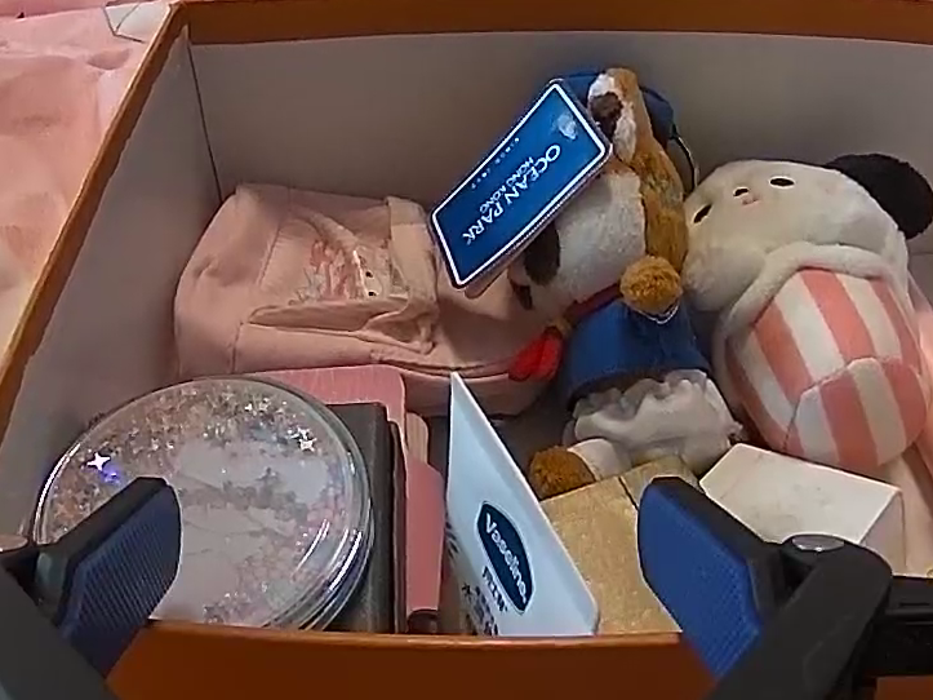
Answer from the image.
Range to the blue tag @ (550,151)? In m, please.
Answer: Its depth is about 0.279 m.
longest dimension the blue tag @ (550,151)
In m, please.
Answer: close to 0.062 m
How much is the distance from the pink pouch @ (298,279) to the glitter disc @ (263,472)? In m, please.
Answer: About 0.131 m apart.
